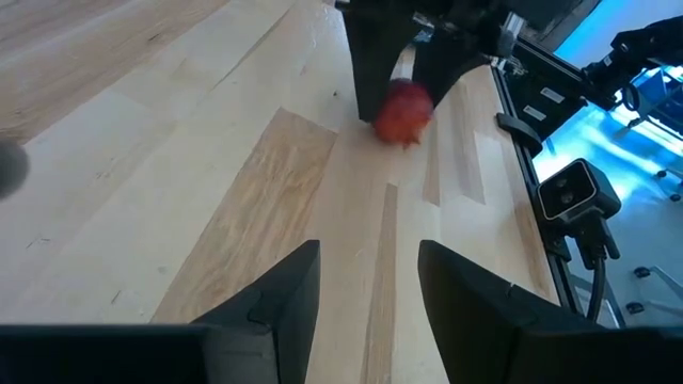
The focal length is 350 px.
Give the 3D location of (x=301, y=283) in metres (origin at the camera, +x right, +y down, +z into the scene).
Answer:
(-0.009, 0.019, 0.074)

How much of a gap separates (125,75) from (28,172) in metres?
0.085

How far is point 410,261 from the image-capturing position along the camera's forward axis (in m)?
0.208

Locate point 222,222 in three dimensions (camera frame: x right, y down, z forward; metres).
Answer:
(-0.061, 0.013, 0.173)

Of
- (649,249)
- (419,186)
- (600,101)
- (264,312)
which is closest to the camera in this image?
(264,312)

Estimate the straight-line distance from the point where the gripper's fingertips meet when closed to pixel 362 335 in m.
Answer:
0.074

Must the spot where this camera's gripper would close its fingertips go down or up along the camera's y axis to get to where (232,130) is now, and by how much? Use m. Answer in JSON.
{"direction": "up", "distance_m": 0.059}

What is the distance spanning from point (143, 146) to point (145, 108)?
3.1 cm

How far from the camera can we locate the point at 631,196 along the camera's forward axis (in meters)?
2.846

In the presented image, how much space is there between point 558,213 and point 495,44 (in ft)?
0.470

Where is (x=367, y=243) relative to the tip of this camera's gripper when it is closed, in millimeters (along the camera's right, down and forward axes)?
(4, 9, 93)

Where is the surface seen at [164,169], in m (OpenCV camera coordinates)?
(-0.092, -0.014, 0.178)

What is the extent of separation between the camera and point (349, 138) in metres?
0.259

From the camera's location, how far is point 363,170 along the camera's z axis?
242mm

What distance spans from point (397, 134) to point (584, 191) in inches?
5.85

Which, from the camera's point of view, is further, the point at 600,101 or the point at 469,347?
the point at 600,101

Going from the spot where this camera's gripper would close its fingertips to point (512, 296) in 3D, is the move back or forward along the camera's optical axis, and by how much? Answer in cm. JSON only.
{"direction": "back", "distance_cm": 4.1}

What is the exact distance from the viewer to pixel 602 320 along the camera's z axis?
0.242 meters

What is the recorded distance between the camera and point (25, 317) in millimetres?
119

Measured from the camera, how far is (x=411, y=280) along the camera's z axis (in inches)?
7.87

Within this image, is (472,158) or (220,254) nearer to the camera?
(220,254)

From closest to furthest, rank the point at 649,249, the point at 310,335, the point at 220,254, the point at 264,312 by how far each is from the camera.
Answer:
the point at 264,312
the point at 310,335
the point at 220,254
the point at 649,249

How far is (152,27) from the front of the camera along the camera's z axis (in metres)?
0.244

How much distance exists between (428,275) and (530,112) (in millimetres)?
686

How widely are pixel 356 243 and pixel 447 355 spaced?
0.385 ft

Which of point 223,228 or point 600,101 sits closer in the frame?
point 223,228

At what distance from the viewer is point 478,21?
0.254 m
